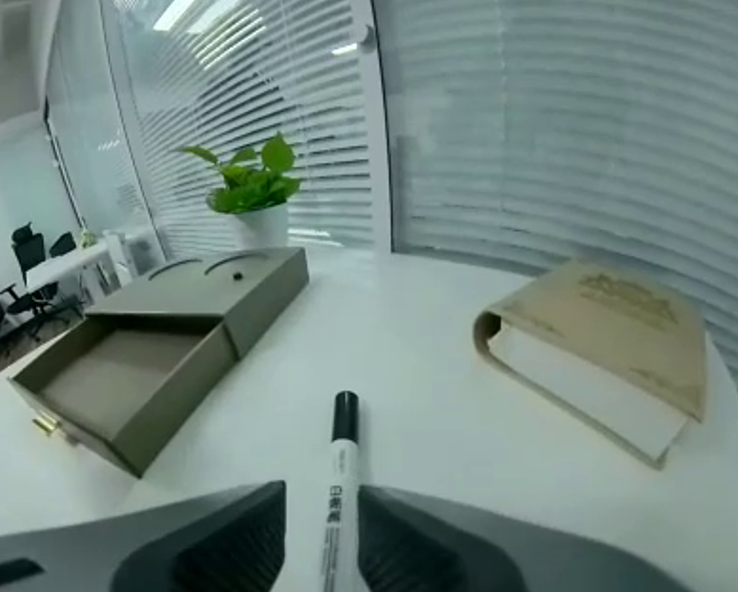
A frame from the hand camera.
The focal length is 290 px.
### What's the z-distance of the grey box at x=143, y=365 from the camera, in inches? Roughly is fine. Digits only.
9

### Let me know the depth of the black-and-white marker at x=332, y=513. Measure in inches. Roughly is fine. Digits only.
4

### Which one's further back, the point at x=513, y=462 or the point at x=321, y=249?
point at x=321, y=249

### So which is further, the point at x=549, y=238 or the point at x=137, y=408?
point at x=549, y=238

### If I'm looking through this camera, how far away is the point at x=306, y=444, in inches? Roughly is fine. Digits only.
6

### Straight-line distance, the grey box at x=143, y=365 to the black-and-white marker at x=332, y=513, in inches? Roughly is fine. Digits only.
10

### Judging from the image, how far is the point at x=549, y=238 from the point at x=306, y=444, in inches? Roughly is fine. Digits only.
15

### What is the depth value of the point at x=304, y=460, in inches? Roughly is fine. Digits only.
6

